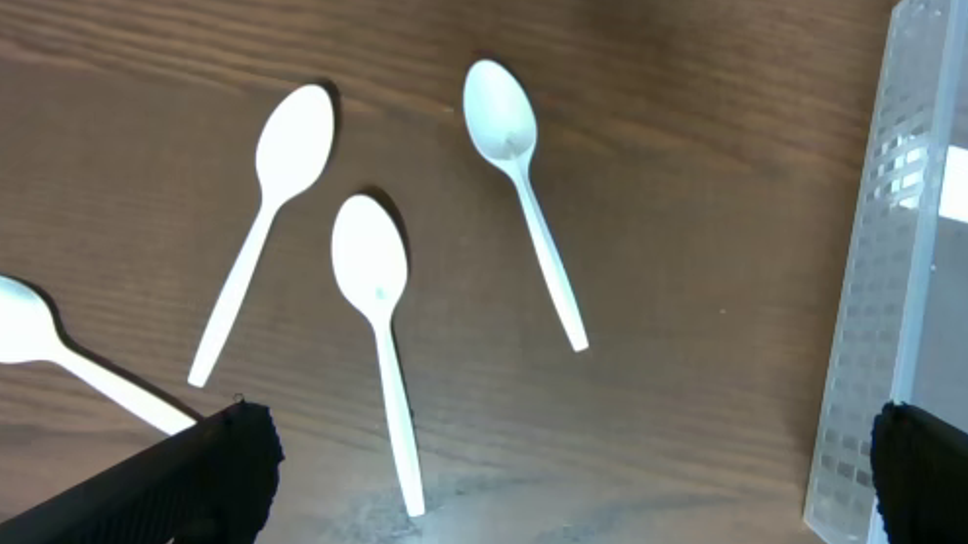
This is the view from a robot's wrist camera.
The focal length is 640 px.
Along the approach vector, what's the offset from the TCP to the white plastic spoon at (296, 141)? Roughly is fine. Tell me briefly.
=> 257 mm or so.
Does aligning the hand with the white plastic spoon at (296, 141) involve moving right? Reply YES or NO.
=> NO
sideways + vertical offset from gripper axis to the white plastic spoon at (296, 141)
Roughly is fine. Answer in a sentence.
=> Move 149 mm left and 44 mm down.
